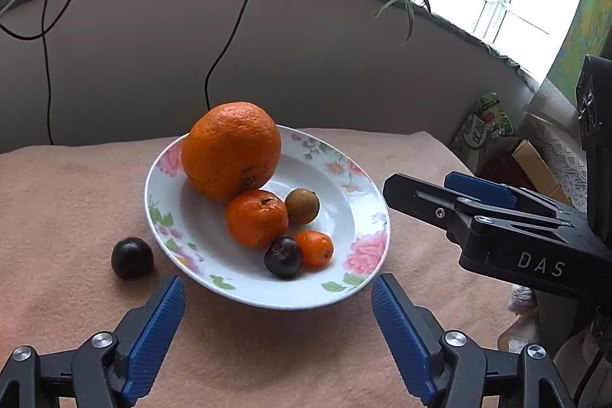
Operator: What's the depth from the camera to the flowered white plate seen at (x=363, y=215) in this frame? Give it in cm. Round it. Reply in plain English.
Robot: The z-distance from the camera to the flowered white plate seen at (x=363, y=215) is 23 centimetres.
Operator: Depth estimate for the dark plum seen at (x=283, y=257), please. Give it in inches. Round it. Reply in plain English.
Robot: The dark plum seen at (x=283, y=257) sits 7 inches from the camera.
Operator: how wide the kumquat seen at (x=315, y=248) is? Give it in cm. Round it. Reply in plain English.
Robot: The real width of the kumquat seen at (x=315, y=248) is roughly 2 centimetres.
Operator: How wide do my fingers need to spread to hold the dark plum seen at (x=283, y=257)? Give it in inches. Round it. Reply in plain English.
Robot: The real width of the dark plum seen at (x=283, y=257) is roughly 1 inch.
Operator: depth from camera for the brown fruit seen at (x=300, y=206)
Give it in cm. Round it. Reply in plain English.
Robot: In this image, the depth of the brown fruit seen at (x=300, y=206) is roughly 22 centimetres.
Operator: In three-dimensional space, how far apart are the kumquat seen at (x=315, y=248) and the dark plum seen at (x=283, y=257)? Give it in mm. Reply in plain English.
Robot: The 3D distance between the kumquat seen at (x=315, y=248) and the dark plum seen at (x=283, y=257) comes to 24 millimetres.
